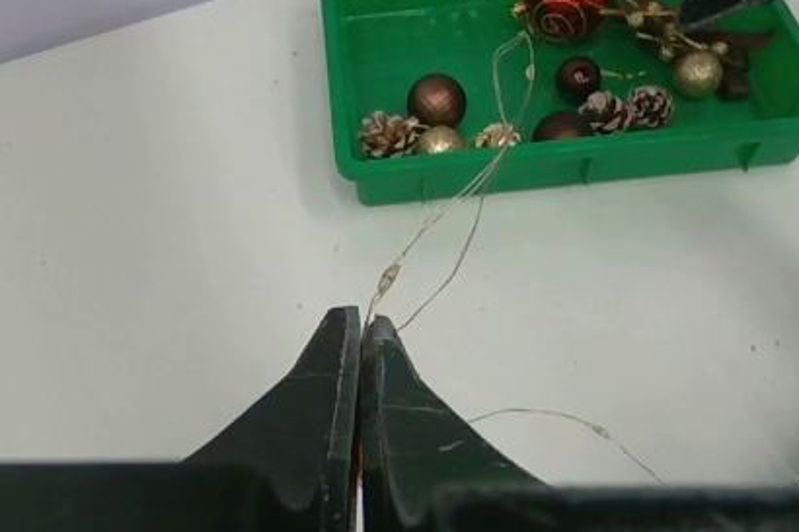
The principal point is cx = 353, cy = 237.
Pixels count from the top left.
(1) x, y, z in cm of the brown ball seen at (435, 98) relative to the camera (x forward, y right, z up)?
Solution: (59.6, 6.5, 10.8)
